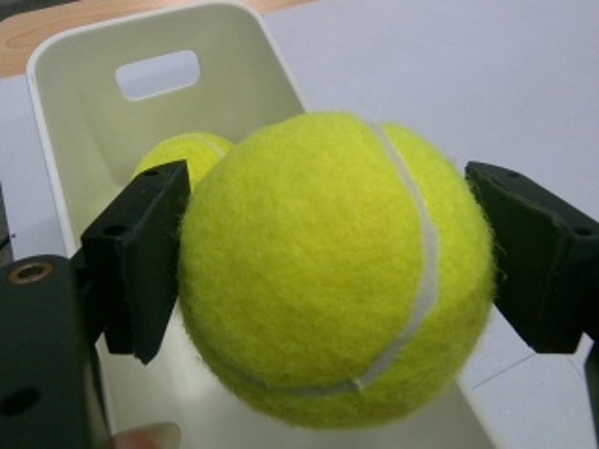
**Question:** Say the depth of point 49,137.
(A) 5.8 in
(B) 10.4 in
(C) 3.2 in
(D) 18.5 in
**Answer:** (A)

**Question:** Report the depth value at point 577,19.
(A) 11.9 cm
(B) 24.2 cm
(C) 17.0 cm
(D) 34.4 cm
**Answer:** (D)

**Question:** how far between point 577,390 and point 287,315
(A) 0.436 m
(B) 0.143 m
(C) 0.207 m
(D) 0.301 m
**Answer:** (C)

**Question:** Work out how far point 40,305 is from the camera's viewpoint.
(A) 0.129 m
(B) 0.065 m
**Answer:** (B)

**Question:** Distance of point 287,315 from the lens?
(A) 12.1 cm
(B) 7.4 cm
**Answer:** (B)

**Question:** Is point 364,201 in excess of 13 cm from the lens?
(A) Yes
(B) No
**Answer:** (B)

